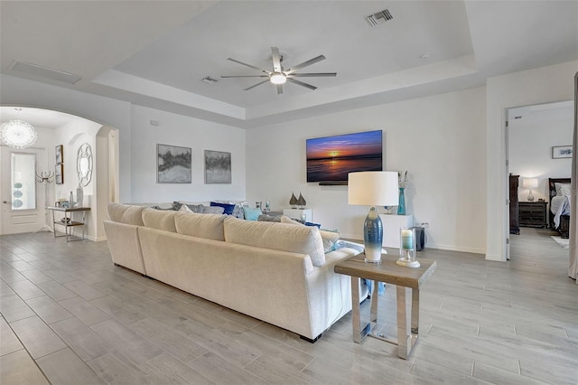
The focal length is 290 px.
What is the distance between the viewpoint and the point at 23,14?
270 cm

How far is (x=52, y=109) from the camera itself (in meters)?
4.59

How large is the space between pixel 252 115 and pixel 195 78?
2.01m

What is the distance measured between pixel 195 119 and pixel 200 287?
504cm

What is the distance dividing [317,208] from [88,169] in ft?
17.6

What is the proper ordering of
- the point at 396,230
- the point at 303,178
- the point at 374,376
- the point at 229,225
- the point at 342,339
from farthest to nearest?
the point at 303,178 > the point at 396,230 > the point at 229,225 > the point at 342,339 > the point at 374,376

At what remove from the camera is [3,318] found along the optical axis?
8.38 ft

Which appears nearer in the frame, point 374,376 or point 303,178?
point 374,376

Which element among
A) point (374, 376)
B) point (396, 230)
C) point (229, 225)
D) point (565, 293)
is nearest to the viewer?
point (374, 376)

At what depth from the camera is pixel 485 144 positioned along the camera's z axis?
4.72 metres

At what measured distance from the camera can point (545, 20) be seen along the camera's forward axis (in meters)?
2.89

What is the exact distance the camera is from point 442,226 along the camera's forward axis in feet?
17.0

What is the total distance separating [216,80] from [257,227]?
3.77 meters

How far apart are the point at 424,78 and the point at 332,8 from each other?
2.26 m

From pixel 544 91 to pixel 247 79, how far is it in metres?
4.54

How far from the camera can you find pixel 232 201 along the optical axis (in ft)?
24.5

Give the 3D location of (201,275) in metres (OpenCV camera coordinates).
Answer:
(-0.86, 0.81, 2.81)

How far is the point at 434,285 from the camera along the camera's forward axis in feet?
10.9

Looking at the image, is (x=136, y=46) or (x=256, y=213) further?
(x=256, y=213)

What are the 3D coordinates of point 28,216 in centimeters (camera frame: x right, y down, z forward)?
(-686, 63, 752)

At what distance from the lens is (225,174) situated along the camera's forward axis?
7.61 metres

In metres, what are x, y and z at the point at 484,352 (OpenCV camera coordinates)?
(1.37, 1.11, 2.00)

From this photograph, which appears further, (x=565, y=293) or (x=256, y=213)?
(x=256, y=213)
